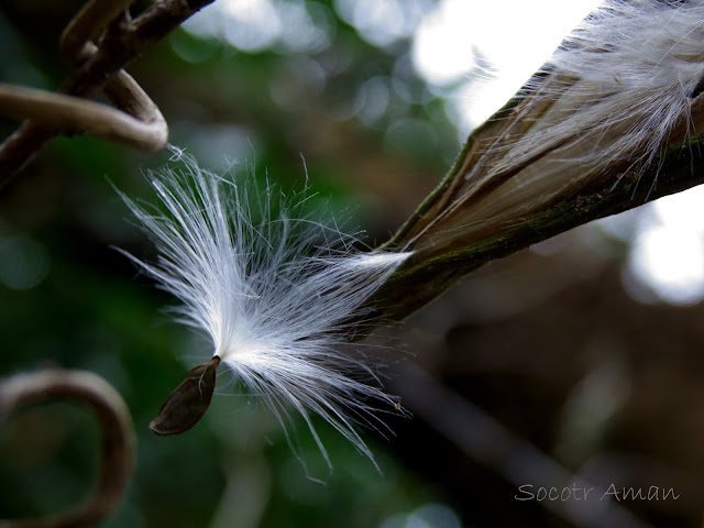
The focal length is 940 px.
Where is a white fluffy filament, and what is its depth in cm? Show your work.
Position in the image: (268, 294)
Endpoints: (161, 171), (381, 424)
Size in the image = sqrt((381 - 161)^2 + (424 - 171)^2) = 335 px
Physical size: about 2.8 cm
Depth = focal length * physical size / size in the image = 940 * 2.8 / 335 = 7.9 cm
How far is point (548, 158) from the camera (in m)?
0.063
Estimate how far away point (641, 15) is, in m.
0.069
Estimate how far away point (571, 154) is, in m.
0.063
